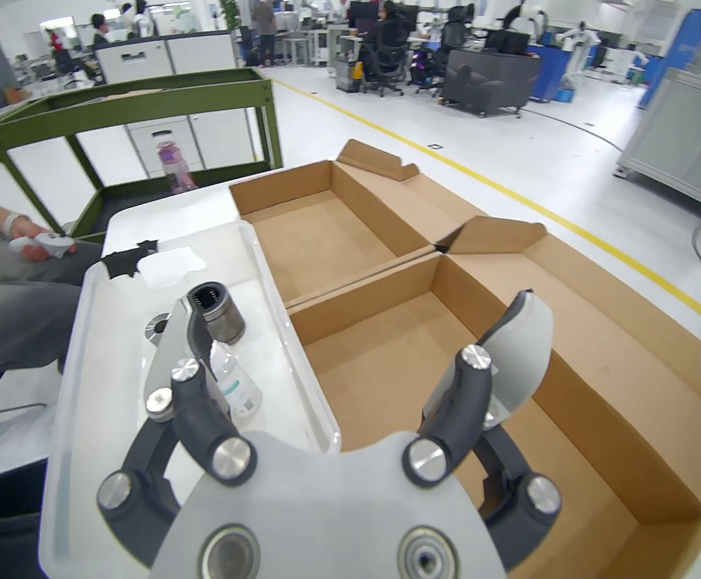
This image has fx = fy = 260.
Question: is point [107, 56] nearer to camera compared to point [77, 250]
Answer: no

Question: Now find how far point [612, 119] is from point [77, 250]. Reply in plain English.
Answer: Roughly 594 cm.

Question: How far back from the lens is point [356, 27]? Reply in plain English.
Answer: Close to 366 cm.

